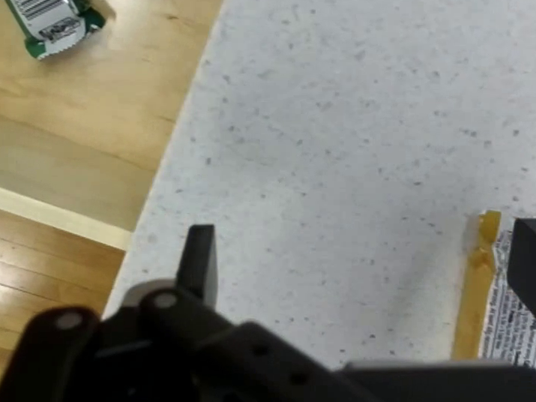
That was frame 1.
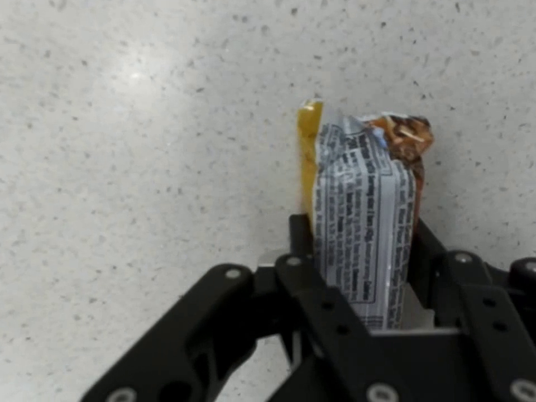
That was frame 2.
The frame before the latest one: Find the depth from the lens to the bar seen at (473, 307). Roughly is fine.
approx. 24 centimeters

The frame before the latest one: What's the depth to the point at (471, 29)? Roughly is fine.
approx. 20 centimeters

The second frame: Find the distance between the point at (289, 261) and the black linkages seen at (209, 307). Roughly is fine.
approx. 3 centimeters

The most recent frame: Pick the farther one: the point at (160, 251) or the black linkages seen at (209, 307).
the point at (160, 251)

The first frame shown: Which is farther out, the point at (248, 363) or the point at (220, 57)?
the point at (220, 57)

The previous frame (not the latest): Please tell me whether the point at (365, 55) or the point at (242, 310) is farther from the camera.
the point at (242, 310)

